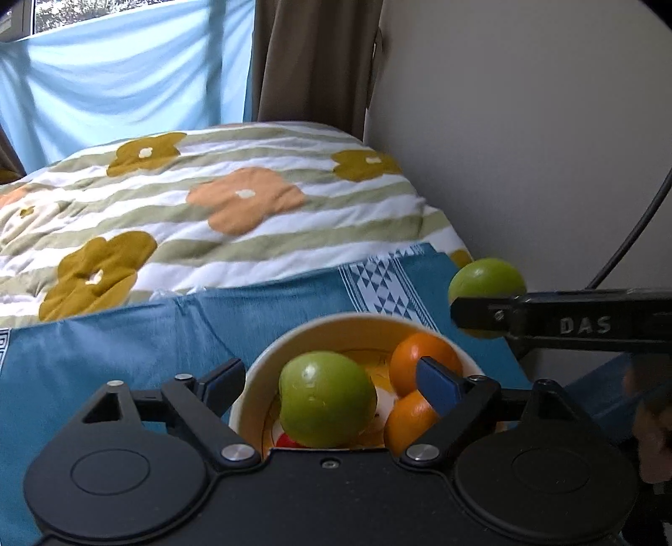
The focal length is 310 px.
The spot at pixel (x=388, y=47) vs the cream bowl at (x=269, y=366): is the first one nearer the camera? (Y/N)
N
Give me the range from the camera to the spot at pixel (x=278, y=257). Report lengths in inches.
24.7 in
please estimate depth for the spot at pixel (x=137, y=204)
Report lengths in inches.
26.3 in
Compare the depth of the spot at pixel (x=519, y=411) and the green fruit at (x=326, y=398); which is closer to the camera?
The spot at pixel (x=519, y=411)
